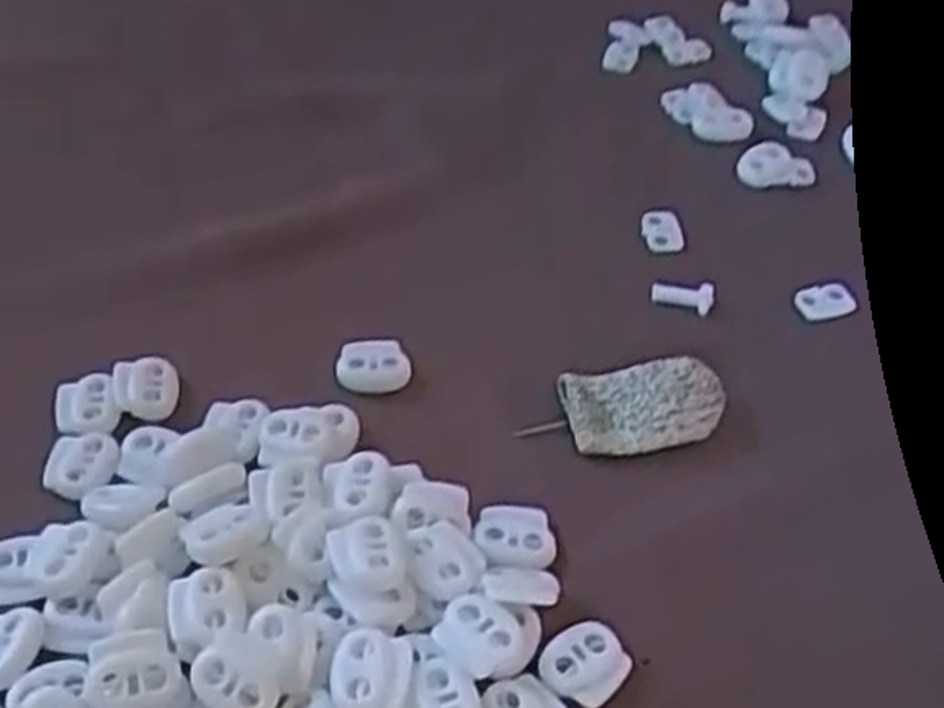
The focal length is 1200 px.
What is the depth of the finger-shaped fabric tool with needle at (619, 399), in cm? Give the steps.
Endpoints: (514, 433), (726, 400)
True size ≈ 6.3 cm
Size in the image = √((726 − 514)² + (433 − 400)²) = 215 px
Distance = focal length × true size / size in the image = 1200 × 6.3 / 215 = 35.2 cm
